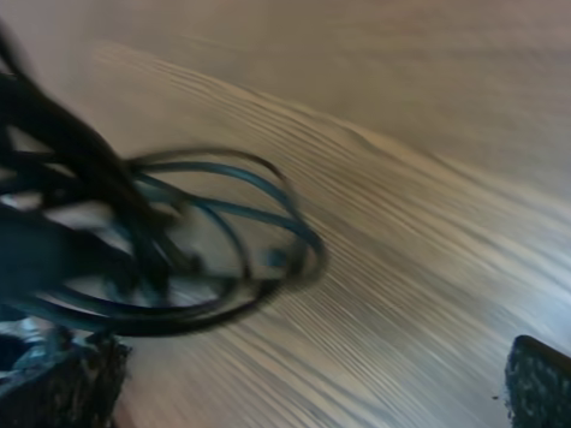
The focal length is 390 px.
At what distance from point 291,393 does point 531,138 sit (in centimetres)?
24.1

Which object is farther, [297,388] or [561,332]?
[297,388]

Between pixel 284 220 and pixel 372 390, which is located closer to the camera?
pixel 372 390

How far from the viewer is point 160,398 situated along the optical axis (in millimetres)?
380

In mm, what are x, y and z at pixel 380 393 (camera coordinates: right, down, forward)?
(62, 116, 247)

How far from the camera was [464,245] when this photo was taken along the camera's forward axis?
0.773ft

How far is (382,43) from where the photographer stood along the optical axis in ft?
1.052

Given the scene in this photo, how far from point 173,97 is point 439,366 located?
447 millimetres

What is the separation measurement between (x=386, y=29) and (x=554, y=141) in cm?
17.1

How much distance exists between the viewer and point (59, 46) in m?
0.764

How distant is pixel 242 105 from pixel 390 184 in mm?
209

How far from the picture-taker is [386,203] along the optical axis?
0.918 ft

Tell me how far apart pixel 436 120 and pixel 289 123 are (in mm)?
144

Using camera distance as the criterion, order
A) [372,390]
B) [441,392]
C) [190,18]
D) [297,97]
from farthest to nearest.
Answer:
[190,18] → [297,97] → [372,390] → [441,392]

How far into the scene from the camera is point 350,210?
29.8 centimetres

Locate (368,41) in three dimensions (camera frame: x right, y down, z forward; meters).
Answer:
(0.072, -0.150, 0.331)

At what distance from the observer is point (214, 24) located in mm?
505

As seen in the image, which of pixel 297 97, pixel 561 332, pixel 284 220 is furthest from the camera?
pixel 297 97

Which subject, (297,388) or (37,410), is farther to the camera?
(297,388)

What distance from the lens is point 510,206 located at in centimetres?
22.4

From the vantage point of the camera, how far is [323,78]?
13.91 inches

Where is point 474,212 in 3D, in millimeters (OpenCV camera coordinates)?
(120, -1, 237)

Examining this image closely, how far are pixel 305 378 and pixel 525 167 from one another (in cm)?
20.7
